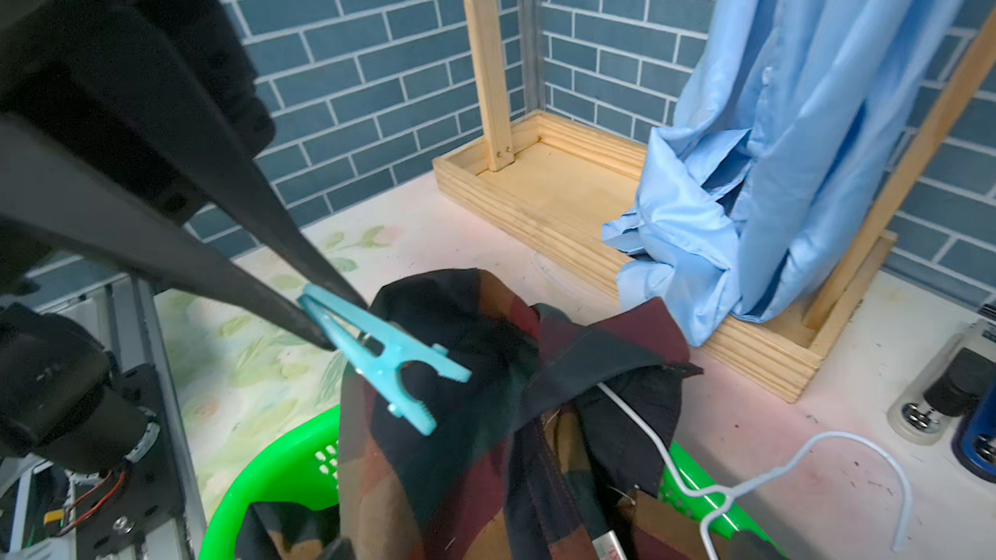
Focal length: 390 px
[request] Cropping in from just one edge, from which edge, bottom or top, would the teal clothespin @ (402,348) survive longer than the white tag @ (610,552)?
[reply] bottom
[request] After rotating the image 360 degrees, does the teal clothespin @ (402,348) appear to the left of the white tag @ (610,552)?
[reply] yes
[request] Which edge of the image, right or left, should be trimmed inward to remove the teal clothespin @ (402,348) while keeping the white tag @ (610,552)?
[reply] left
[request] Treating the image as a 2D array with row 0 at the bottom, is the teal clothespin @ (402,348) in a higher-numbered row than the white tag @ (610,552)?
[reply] yes
